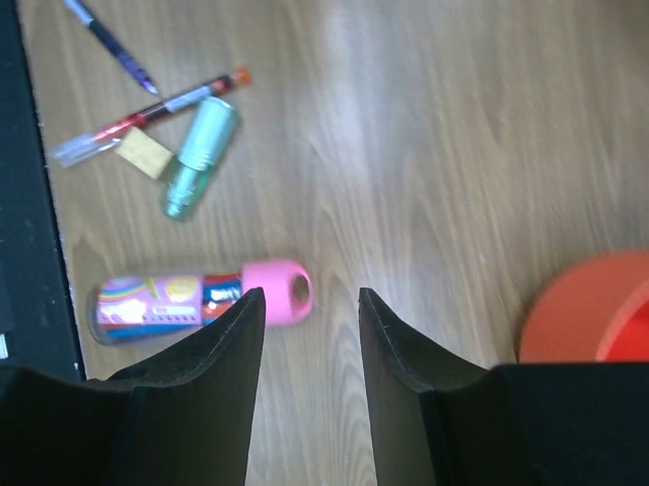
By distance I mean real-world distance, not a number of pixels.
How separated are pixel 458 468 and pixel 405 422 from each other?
0.013m

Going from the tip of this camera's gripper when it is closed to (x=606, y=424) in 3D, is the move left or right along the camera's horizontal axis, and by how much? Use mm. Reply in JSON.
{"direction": "right", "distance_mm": 28}

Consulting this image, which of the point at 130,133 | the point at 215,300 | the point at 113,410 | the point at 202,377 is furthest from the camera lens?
the point at 130,133

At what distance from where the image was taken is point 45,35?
0.270 meters

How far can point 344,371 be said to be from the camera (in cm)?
28.4

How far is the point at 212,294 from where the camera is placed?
9.53 inches

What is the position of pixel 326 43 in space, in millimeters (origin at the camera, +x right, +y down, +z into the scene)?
(-1, -140, 274)

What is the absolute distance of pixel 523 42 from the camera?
0.910 ft

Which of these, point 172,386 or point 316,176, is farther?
point 316,176

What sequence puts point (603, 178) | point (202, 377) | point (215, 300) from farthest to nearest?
point (603, 178), point (215, 300), point (202, 377)

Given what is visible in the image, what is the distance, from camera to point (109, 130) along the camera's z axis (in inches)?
10.50

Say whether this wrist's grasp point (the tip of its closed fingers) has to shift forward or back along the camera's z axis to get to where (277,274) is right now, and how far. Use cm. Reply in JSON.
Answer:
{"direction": "forward", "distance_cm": 9.5}

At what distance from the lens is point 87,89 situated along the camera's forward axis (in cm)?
27.2

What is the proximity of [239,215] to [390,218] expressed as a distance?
0.106 metres

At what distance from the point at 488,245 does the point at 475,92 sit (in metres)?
0.108

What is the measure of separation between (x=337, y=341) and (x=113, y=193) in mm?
188

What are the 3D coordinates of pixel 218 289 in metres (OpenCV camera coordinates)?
(-0.066, 0.027, 0.243)

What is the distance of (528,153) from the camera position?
28.1 cm

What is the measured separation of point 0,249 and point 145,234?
10.2 centimetres

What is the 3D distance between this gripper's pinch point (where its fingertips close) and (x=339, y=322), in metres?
0.139

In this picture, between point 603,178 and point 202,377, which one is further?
point 603,178

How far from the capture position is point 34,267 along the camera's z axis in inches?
10.86

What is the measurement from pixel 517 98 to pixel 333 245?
16.7cm

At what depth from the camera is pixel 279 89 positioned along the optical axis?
0.902 ft

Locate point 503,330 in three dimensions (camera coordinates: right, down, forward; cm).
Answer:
(12.7, 6.2, 28.5)

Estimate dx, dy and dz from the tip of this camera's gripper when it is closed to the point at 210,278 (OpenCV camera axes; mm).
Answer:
(-67, 1, 99)
